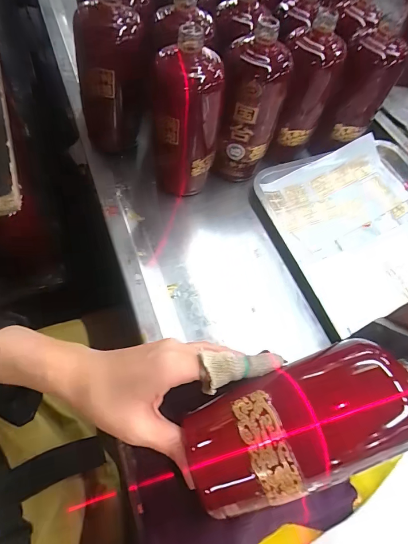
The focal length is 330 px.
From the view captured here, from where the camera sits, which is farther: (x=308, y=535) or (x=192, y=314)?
(x=192, y=314)

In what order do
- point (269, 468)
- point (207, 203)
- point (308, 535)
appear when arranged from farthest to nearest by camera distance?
point (207, 203)
point (308, 535)
point (269, 468)

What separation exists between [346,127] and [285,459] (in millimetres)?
467

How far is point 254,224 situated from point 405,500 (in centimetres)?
34.3

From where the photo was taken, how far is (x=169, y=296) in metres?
0.383

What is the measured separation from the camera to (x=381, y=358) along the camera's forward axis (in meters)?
0.243

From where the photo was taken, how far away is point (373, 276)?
43.3 cm

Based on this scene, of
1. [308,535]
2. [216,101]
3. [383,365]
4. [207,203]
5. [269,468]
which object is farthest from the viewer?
[207,203]

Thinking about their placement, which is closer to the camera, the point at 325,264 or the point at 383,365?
the point at 383,365

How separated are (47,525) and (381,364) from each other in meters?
0.325

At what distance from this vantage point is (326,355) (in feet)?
0.832

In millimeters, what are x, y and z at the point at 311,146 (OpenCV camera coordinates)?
(170, -199, 516)

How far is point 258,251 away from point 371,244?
0.164m

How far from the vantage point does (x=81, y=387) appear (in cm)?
24.8

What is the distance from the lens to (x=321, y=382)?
242 millimetres

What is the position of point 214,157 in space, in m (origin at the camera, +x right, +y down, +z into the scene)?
(0.014, -0.155, 0.439)

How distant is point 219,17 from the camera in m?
0.441

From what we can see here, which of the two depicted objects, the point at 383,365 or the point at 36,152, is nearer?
the point at 383,365

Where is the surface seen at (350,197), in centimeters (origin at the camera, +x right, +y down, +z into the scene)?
(22.1, -11.2, 49.2)

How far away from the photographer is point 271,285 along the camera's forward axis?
1.339 ft

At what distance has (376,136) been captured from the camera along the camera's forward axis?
0.521 m

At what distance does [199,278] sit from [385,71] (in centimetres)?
37.7

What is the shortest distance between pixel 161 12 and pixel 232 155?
196 millimetres
